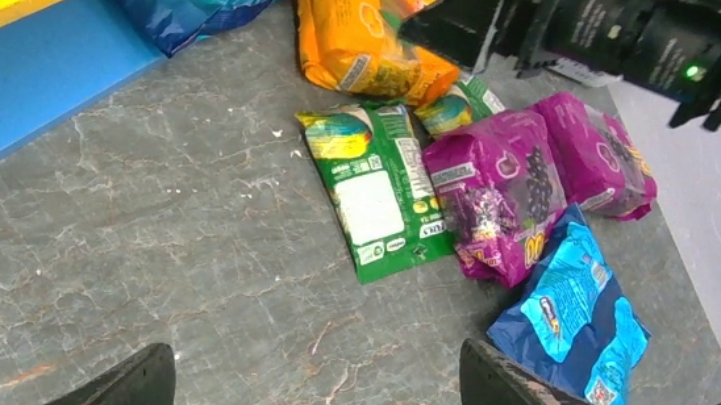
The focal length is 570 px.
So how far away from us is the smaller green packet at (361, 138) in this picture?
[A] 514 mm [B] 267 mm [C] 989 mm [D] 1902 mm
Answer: A
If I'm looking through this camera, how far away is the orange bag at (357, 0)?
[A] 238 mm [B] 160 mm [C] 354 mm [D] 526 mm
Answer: D
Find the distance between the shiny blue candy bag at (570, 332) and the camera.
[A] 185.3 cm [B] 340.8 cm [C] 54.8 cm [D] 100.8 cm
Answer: C
